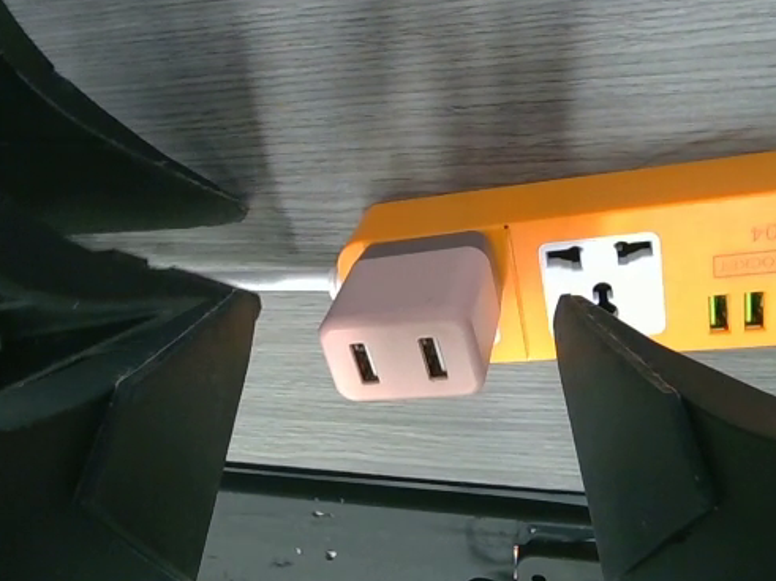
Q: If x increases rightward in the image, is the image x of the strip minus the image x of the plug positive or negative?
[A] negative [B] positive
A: B
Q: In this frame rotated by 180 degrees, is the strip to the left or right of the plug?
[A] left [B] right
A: A
